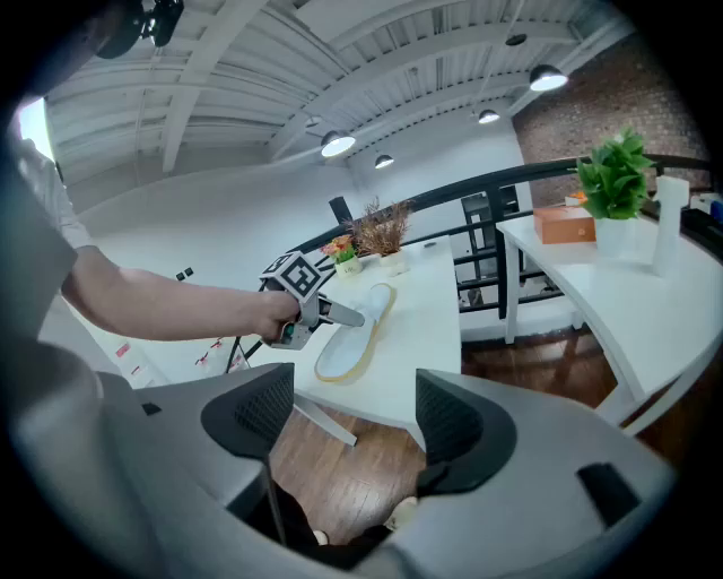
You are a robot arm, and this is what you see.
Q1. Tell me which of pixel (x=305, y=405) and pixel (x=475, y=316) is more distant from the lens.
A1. Pixel (x=475, y=316).

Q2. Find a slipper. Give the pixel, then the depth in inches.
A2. (x=345, y=339), 17.4 in

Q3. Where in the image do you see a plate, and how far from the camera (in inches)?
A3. I can't spot any plate.

